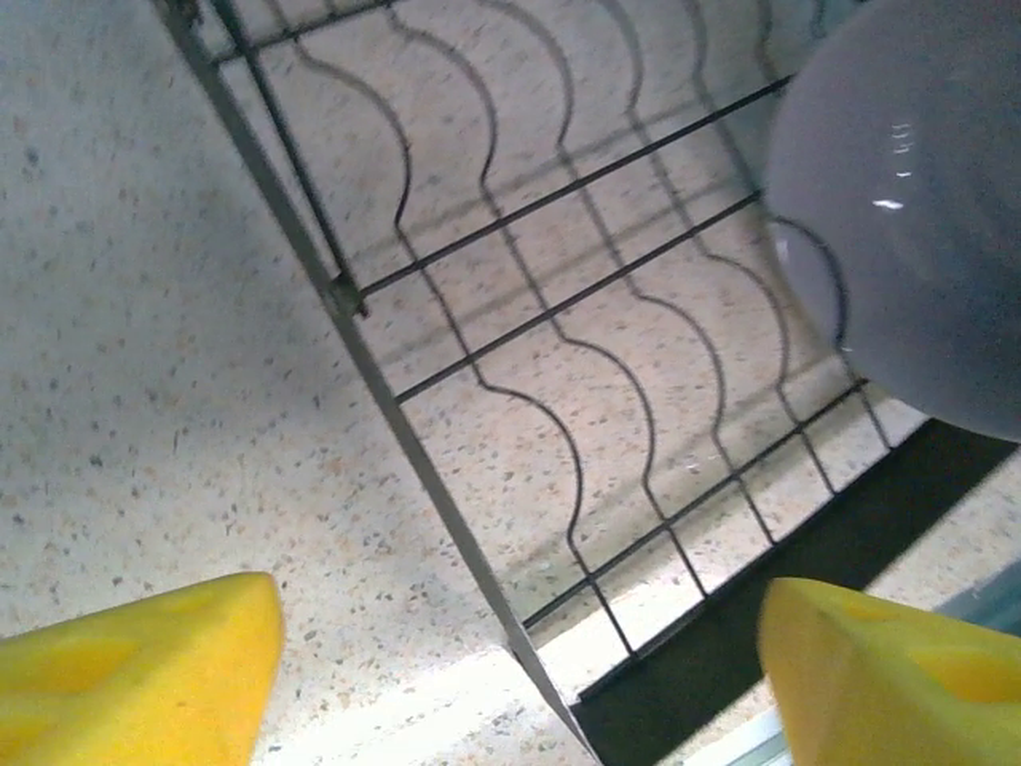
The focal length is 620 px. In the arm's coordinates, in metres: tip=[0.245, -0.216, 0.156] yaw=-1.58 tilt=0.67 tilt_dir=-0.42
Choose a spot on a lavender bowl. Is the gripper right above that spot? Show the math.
Lavender bowl: at (910, 192)
Where the gripper would land: (403, 522)
Error right in the picture ~ 0.205 m
Error up in the picture ~ 0.137 m
Picture right, in the arm's axes = (cos(yaw), sin(yaw)) = (cos(-1.58), sin(-1.58)) = (-0.009, -1.000)
Picture up, in the arm's axes = (-sin(yaw), cos(yaw)) = (1.000, -0.009)
Move = error right * picture right + error up * picture up = 0.205 * (-0.009, -1.000) + 0.137 * (1.000, -0.009) = (0.135, -0.206) m
New position = tip + move = (0.245, -0.216) + (0.135, -0.206) = (0.380, -0.422) m
Length of the move = sqrt(0.135**2 + (-0.206)**2) = 0.246 m
Lined up (within 0.02 m)? 0.246 >= 0.02, so no
